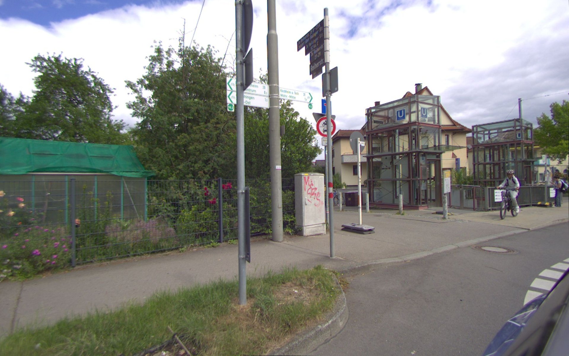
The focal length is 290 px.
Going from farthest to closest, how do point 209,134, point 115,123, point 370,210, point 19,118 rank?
point 115,123, point 19,118, point 370,210, point 209,134

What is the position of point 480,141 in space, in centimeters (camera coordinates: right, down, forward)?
(1401, -223, 2066)

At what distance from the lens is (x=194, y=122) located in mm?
10645

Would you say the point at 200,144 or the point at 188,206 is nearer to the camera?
the point at 188,206

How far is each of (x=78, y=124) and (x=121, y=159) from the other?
38.6 feet

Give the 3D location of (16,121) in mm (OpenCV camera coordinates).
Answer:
(-14480, -2805, 16106)

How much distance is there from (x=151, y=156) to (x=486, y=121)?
860 inches

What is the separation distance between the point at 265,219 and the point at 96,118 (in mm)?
16276

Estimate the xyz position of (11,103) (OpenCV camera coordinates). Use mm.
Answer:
(-15842, -4037, 17278)

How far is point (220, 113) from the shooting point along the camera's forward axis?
843 cm

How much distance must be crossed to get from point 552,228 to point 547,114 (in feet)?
119

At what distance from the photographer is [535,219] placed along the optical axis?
9600 millimetres

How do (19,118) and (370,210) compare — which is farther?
(19,118)

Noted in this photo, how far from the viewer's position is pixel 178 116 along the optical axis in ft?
31.5

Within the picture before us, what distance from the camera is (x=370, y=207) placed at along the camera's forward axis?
532 inches

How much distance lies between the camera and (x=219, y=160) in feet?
27.8

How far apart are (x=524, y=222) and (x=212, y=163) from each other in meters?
9.83

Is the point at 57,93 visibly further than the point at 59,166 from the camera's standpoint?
Yes

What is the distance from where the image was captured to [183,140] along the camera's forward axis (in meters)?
8.77

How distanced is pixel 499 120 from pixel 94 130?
25.8 m

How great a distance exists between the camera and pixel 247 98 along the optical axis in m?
3.05

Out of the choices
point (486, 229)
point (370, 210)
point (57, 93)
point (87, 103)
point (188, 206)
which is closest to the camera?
point (188, 206)

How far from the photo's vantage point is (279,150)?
7.75 metres
